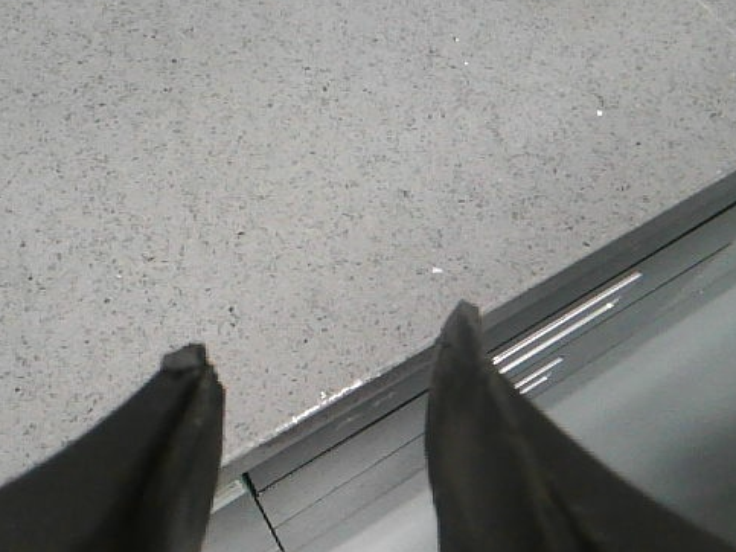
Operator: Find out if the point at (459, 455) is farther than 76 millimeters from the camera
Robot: Yes.
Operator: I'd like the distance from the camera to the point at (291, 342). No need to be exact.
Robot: Roughly 359 millimeters.
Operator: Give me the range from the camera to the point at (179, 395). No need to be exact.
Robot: Roughly 99 millimeters.
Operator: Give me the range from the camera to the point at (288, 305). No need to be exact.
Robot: Roughly 367 millimeters.
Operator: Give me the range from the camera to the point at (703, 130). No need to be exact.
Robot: Roughly 421 millimeters.
